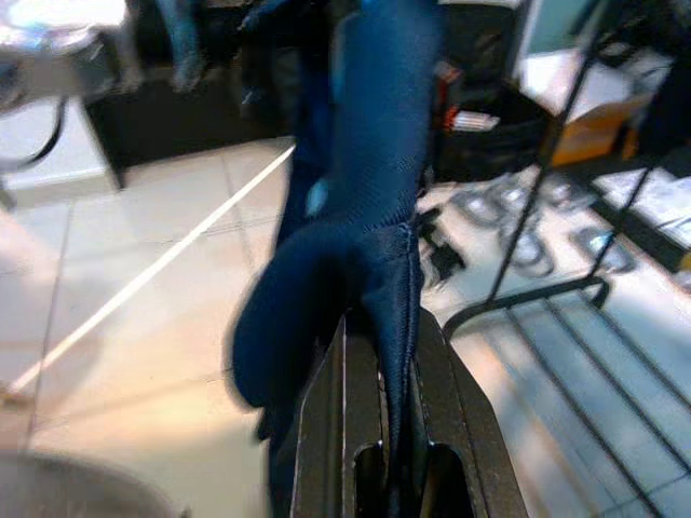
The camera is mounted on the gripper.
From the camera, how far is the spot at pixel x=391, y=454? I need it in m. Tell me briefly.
Seen from the camera, the spot at pixel x=391, y=454 lies at a depth of 0.067 m.

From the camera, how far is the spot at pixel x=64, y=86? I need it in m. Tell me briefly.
Seen from the camera, the spot at pixel x=64, y=86 lies at a depth of 0.277 m.

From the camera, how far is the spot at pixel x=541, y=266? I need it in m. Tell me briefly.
Seen from the camera, the spot at pixel x=541, y=266 lies at a depth of 1.279 m.

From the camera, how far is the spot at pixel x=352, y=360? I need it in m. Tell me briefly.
Seen from the camera, the spot at pixel x=352, y=360 lies at a depth of 0.073 m.

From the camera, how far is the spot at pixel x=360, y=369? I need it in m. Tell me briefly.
Seen from the camera, the spot at pixel x=360, y=369 lies at a depth of 0.072 m.

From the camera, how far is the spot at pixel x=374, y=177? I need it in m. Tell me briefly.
Seen from the camera, the spot at pixel x=374, y=177 lies at a depth of 0.100 m.

